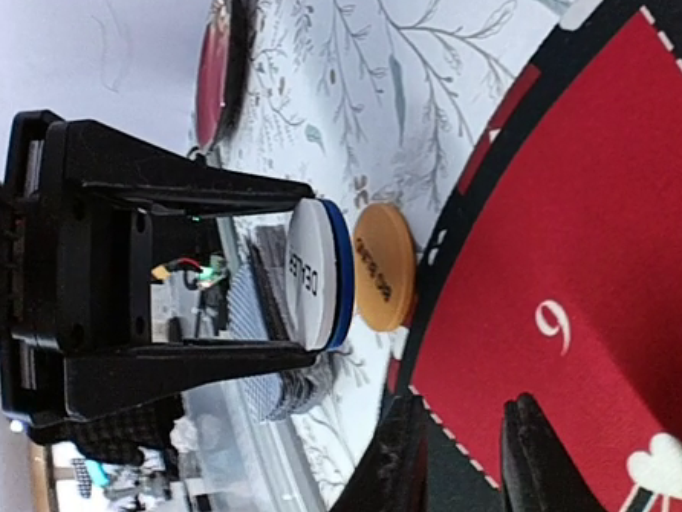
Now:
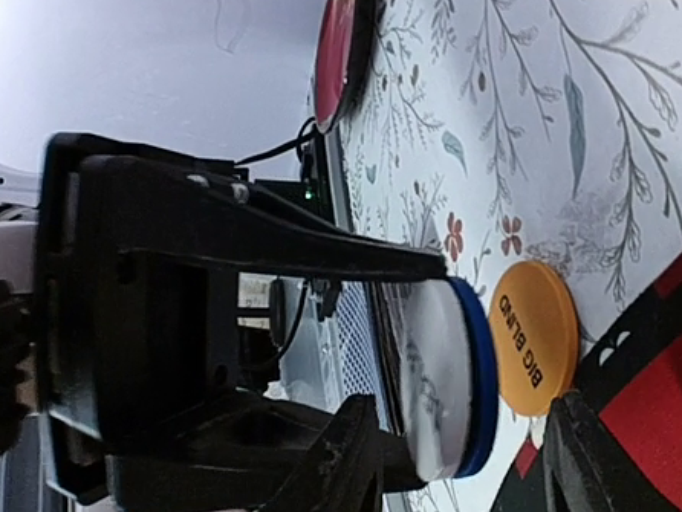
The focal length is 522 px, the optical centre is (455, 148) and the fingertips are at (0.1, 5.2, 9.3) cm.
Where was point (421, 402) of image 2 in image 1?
[304, 289]
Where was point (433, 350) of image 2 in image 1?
[309, 247]
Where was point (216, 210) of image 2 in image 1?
[152, 153]
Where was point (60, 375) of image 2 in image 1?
[23, 298]
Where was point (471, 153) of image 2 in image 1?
[328, 136]
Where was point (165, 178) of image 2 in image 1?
[114, 131]
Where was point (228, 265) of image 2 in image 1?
[162, 190]
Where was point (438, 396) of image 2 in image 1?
[314, 272]
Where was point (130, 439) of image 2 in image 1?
[79, 351]
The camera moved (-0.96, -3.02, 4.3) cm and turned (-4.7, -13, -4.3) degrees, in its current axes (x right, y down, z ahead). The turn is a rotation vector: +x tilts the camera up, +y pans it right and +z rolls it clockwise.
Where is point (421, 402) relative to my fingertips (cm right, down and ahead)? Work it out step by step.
Same point in image 1: (304, 289)
Lens distortion: too large to triangulate
Depth by eye ≈ 10.3 cm
Right of the camera ≈ -0.7 cm
Down from the camera ≈ 5.5 cm
From the fingertips = (right, down, depth) − fingertips = (-0.7, 5.5, 10.3) − (0.1, 5.2, 9.3) = (-0.8, 0.3, 1.0) cm
Between the fingers? maybe
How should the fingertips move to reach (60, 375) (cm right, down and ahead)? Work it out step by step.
Same point in image 1: (23, 298)
Lens distortion: too large to triangulate
Depth by eye ≈ 9.3 cm
Right of the camera ≈ -9.6 cm
Down from the camera ≈ 5.5 cm
From the fingertips = (right, down, depth) − fingertips = (-9.6, 5.5, 9.3) − (0.1, 5.2, 9.3) = (-9.7, 0.3, 0.0) cm
Between the fingers? no
